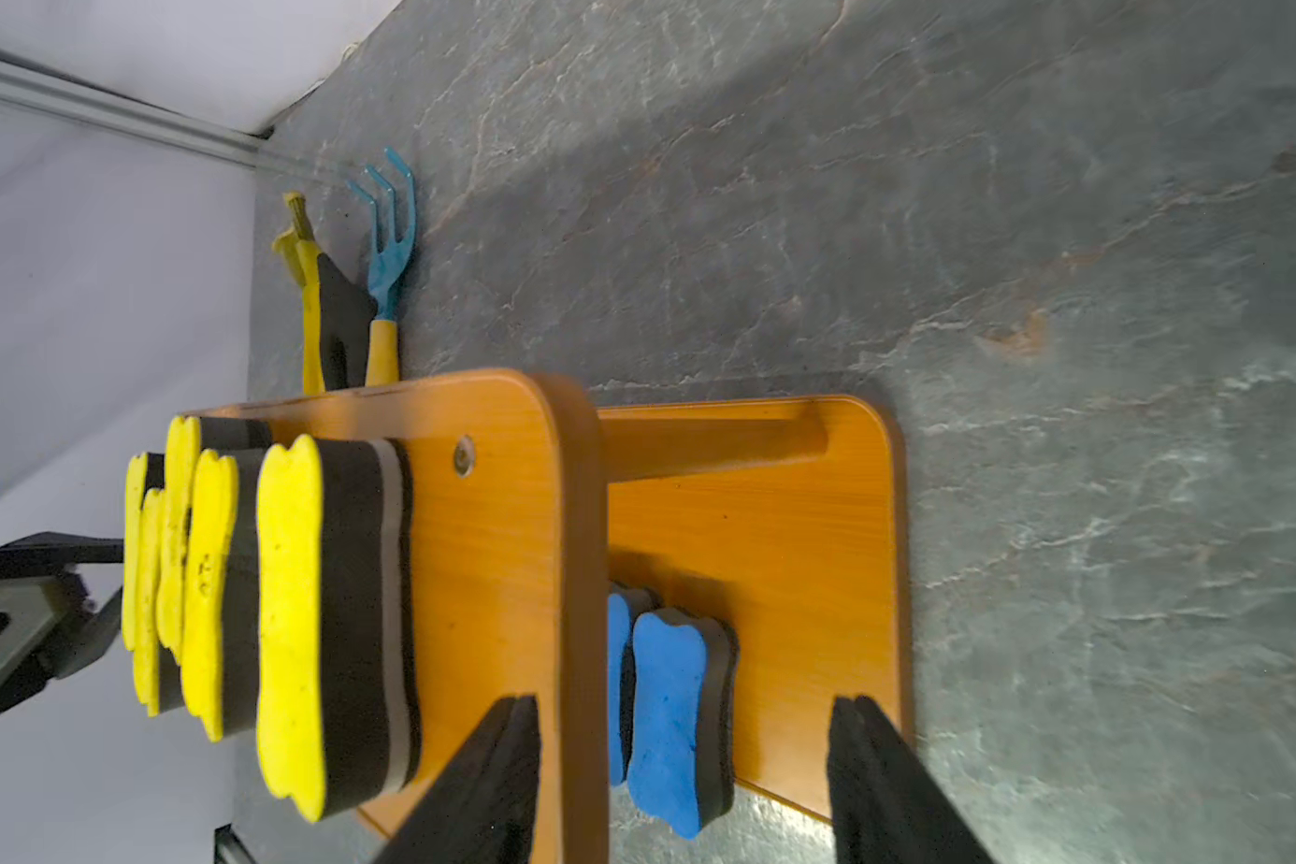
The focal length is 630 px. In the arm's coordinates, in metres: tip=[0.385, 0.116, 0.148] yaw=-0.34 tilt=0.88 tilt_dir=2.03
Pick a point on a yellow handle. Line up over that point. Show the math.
Yellow handle: at (382, 335)
Going straight down, the gripper lands at: (967, 591)
Offset right in the image: about -0.390 m
Offset up in the image: about 0.116 m
Image right, in the arm's axes = (cos(yaw), sin(yaw)) = (cos(-0.34), sin(-0.34)) = (0.943, -0.333)
Image up, in the arm's axes = (-sin(yaw), cos(yaw)) = (0.333, 0.943)
Move = offset right * image right + offset up * image up = -0.390 * (0.943, -0.333) + 0.116 * (0.333, 0.943) = (-0.329, 0.239) m
New position = tip + move = (0.385, 0.116) + (-0.329, 0.239) = (0.056, 0.355) m
Length of the move = sqrt((-0.329)^2 + 0.239^2) = 0.407 m
Already lined up (within 0.02 m)? 0.407 >= 0.02, so no
